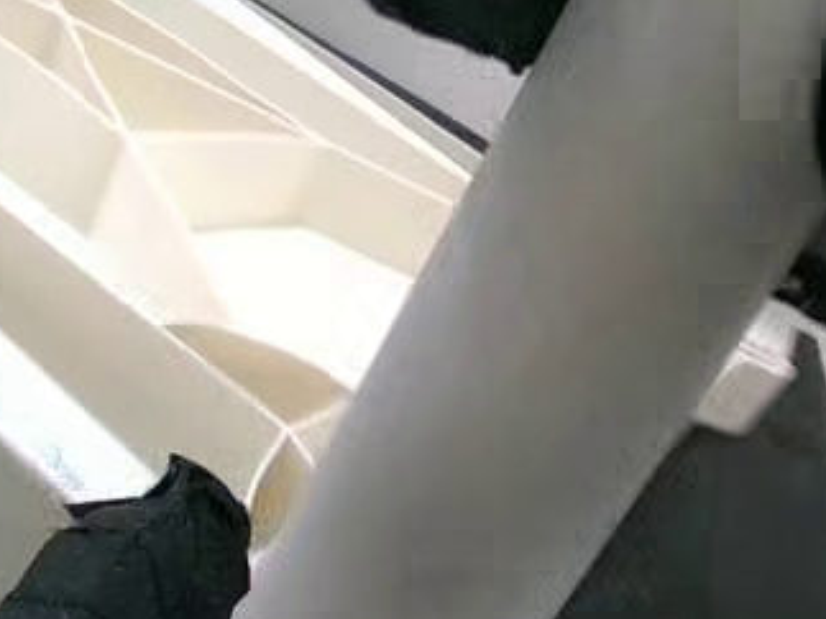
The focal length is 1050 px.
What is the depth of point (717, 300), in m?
0.133
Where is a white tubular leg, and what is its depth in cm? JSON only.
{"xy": [643, 200], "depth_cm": 12.3}
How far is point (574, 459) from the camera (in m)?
0.141
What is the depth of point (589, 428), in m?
0.139
